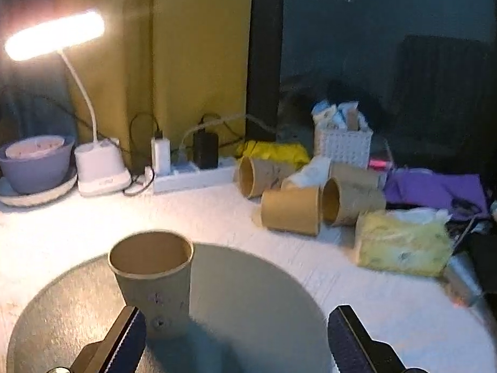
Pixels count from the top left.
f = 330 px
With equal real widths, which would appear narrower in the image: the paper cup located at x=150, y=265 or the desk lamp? the desk lamp
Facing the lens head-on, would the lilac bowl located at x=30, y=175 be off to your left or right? right
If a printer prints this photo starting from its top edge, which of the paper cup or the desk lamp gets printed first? the desk lamp
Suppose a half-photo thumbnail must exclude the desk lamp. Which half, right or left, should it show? right
